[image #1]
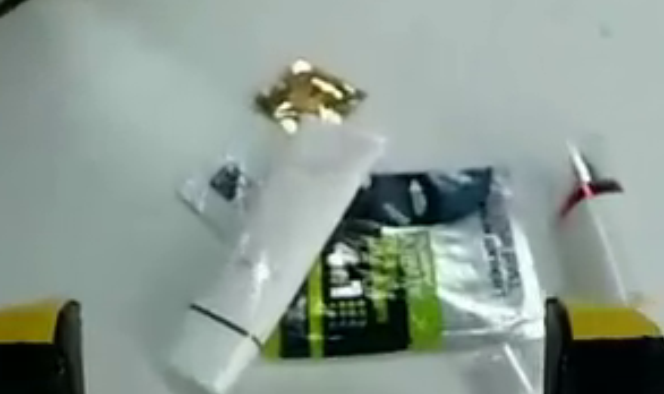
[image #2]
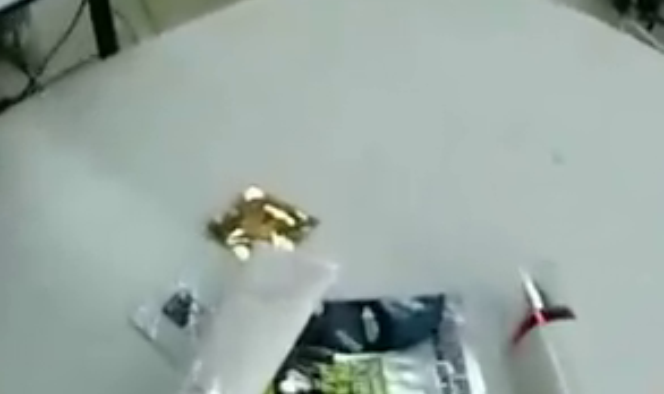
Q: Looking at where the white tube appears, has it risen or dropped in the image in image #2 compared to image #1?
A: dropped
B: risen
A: A
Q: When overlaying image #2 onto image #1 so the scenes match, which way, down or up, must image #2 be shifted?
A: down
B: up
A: B
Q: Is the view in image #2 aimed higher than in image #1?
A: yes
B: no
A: A
